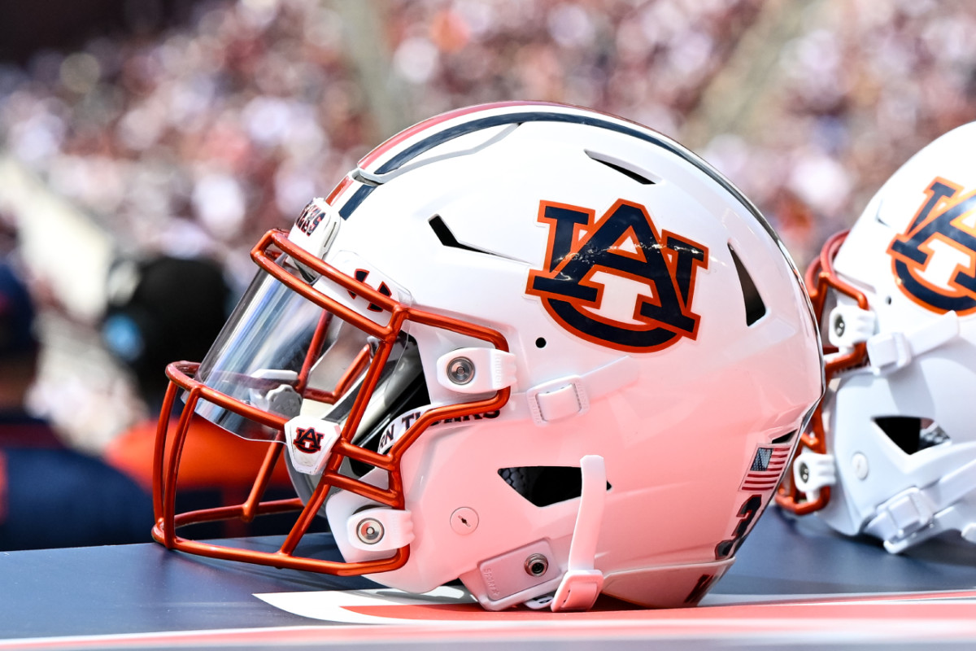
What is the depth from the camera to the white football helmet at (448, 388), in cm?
362.4
